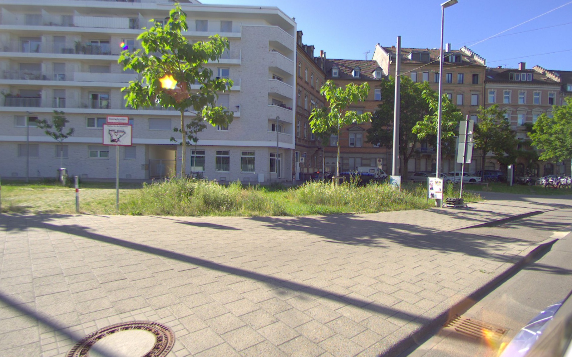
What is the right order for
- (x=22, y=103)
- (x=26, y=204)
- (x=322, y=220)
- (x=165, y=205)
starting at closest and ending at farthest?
1. (x=322, y=220)
2. (x=165, y=205)
3. (x=26, y=204)
4. (x=22, y=103)

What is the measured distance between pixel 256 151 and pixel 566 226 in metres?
27.8

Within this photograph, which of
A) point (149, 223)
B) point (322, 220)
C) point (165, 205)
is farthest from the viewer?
point (165, 205)

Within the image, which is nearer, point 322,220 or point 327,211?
point 322,220

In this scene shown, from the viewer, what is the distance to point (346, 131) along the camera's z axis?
1948 inches

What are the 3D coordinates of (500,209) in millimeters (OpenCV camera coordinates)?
(8989, 1241, 13116)

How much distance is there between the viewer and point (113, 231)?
6113 mm

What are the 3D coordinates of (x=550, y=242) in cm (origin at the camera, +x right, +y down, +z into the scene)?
(607, 141, 717)

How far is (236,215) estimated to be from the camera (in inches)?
342

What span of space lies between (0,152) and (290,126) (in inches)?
1260

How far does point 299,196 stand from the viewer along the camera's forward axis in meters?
13.1

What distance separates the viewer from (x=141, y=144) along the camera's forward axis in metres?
33.9

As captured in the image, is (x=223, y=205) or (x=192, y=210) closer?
(x=192, y=210)

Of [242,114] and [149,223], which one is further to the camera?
[242,114]

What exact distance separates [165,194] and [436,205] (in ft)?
35.8

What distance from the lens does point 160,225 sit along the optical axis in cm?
681

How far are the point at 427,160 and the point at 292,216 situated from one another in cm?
4776

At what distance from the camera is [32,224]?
6.56 meters

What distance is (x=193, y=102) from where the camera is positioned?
9.44m

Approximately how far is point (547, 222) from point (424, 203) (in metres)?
3.89

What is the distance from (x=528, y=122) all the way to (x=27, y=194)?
211 feet

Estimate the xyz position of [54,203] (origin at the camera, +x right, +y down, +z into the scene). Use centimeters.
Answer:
(-762, 77, 1012)

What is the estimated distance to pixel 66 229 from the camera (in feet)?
20.3
